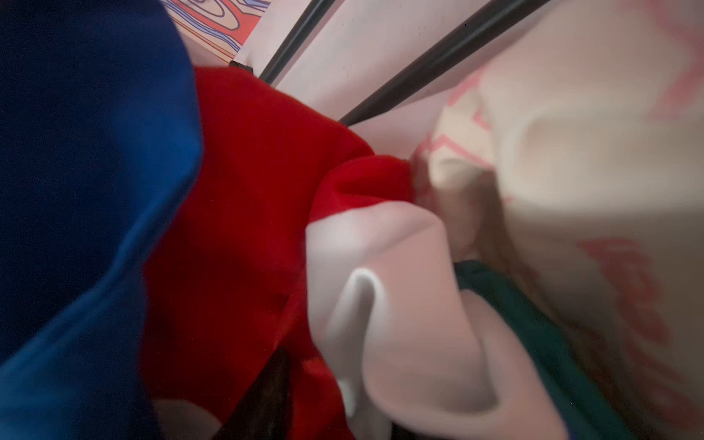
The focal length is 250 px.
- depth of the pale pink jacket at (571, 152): 5 centimeters.
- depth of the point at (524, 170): 5 centimeters.
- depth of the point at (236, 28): 54 centimeters.
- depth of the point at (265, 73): 38 centimeters.
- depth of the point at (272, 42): 44 centimeters.
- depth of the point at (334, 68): 30 centimeters.
